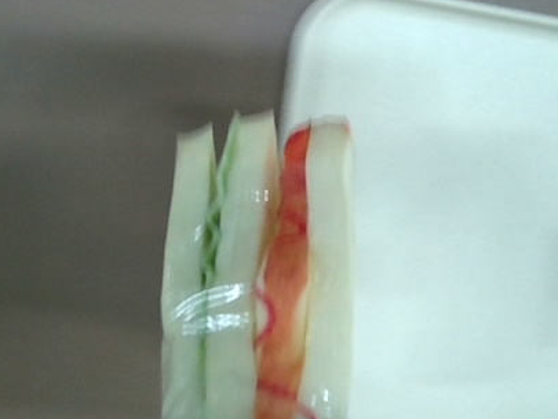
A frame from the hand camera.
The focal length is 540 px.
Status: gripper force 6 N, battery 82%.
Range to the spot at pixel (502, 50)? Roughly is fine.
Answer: 10 inches
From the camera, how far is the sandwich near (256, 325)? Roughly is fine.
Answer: 5 inches
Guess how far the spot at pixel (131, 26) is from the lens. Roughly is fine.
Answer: 11 inches
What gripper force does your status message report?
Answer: 6 N
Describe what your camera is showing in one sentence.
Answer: A sandwich with pale bread and green and red fillings, in shiny clear wrapping, is seen close up beside a white surface with a rounded corner, against a brownish-grey background.
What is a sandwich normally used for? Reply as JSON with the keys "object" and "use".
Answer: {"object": "sandwich", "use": "eating as a snack or light meal"}
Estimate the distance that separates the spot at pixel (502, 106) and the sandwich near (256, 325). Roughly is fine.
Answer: 8 inches
